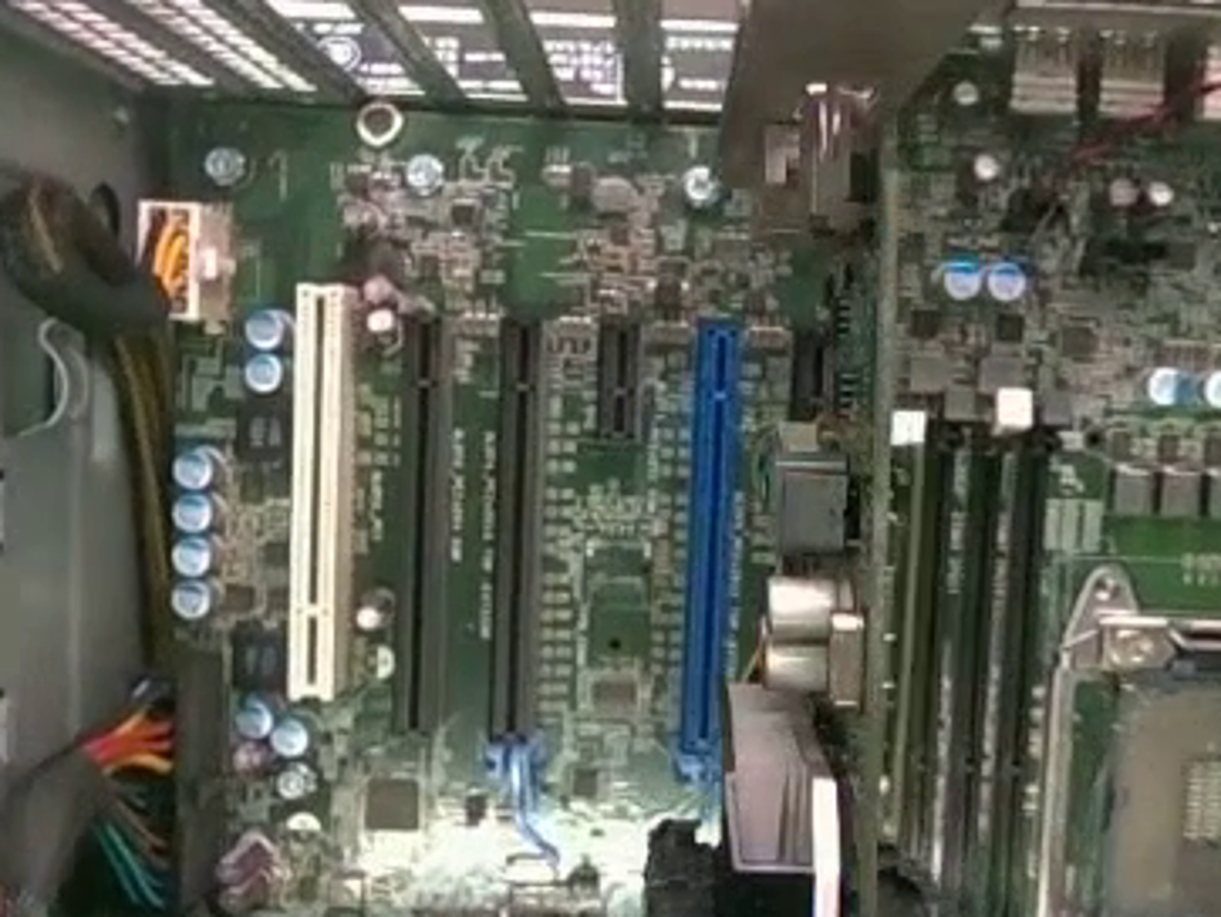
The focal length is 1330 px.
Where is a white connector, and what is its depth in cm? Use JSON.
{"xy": [322, 534], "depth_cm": 27.4}
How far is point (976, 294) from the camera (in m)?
0.286
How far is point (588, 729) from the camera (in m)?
0.290
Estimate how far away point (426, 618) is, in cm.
28.3
